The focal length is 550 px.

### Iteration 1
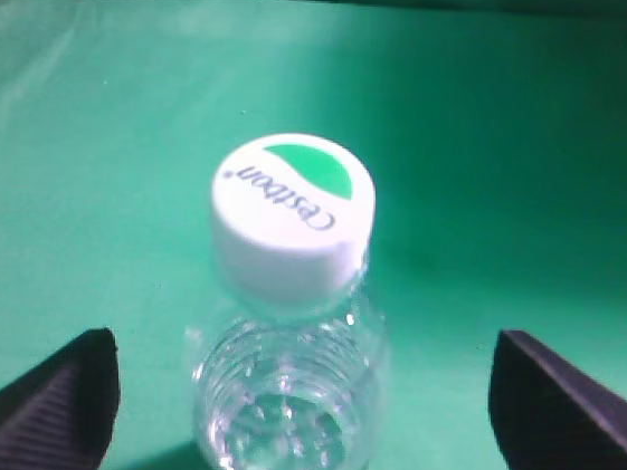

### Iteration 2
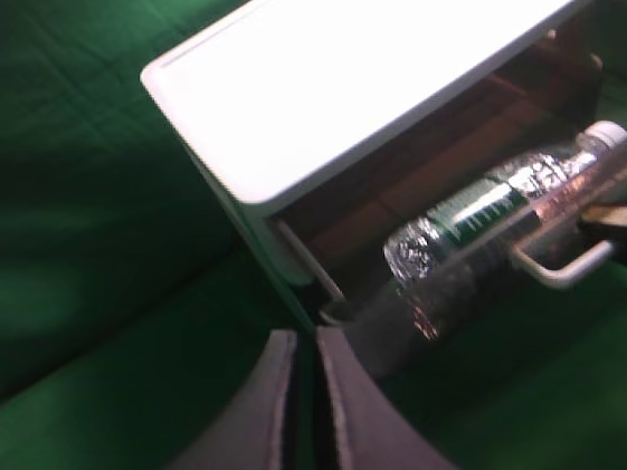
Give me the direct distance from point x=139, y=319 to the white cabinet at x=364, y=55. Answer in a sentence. The vector from point x=139, y=319 to the white cabinet at x=364, y=55 has a length of 0.455 m.
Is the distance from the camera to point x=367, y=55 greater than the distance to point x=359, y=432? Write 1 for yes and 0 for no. 1
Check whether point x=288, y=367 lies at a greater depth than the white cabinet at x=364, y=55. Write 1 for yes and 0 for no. 0
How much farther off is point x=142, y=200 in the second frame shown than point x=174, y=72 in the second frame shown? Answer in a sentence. How much farther point x=142, y=200 in the second frame shown is than point x=174, y=72 in the second frame shown from the camera: 0.129 m.
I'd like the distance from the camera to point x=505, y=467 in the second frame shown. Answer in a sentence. The depth of point x=505, y=467 in the second frame shown is 0.494 m.
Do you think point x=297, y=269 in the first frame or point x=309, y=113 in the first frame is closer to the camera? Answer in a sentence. Looking at point x=297, y=269 in the first frame and point x=309, y=113 in the first frame, the camera sits closer to point x=297, y=269 in the first frame.
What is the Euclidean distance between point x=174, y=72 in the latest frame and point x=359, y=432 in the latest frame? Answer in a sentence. From point x=174, y=72 in the latest frame to point x=359, y=432 in the latest frame it is 0.465 m.
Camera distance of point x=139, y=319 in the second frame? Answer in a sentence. Point x=139, y=319 in the second frame appears at a camera distance of 0.702 m.
